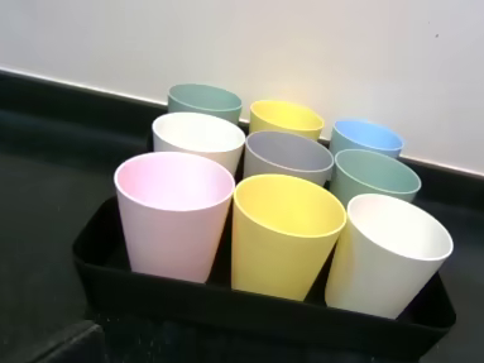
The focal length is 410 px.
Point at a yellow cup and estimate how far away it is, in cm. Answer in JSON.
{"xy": [288, 213], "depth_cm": 33.9}
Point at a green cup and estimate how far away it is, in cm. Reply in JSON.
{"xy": [369, 172], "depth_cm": 41.9}
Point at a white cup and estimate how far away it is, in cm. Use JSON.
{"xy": [378, 251], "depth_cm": 27.5}
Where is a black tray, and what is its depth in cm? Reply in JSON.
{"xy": [123, 291], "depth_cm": 27.6}
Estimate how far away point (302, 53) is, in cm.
49.9
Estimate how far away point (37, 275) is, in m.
0.30
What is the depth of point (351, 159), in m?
0.42
